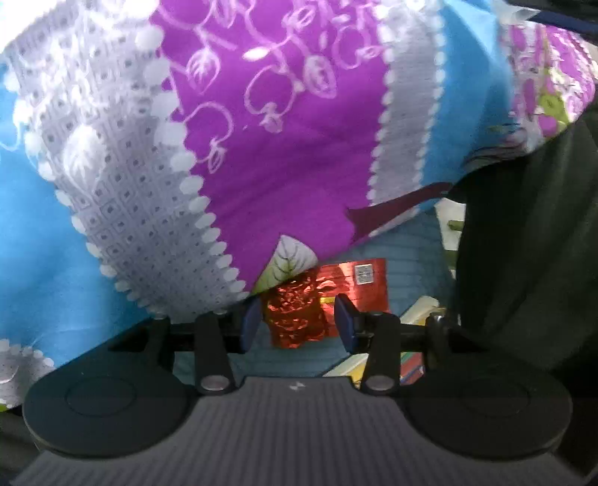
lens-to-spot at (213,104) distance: 2.8 in.
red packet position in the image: (299,317)
